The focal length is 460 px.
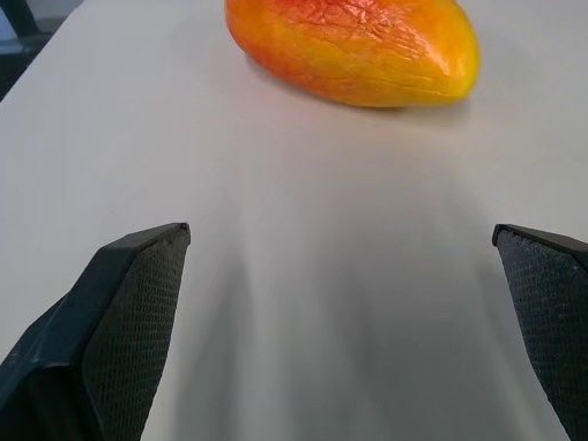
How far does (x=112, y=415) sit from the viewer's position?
0.217 ft

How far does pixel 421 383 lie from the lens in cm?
11.7

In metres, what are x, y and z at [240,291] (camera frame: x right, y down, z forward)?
(-0.016, 0.021, 0.138)

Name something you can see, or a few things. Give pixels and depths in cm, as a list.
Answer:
- mango (350, 25): 15.7 cm

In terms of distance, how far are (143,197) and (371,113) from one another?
0.097 meters

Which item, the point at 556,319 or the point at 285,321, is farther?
the point at 285,321

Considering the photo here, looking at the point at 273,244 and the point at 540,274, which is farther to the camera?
the point at 273,244

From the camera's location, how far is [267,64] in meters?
0.183

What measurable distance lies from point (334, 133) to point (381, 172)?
0.027 m

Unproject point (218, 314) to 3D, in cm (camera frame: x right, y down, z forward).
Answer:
(-2.2, 2.7, 13.4)

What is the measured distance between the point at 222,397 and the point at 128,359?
5.4 centimetres

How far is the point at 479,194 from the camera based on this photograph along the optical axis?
0.521 ft

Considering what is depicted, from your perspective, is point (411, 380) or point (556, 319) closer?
point (556, 319)

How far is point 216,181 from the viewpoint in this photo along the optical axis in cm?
16.8

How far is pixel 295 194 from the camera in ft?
0.533

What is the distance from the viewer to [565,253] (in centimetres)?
7.6

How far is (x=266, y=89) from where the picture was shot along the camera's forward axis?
8.01 inches
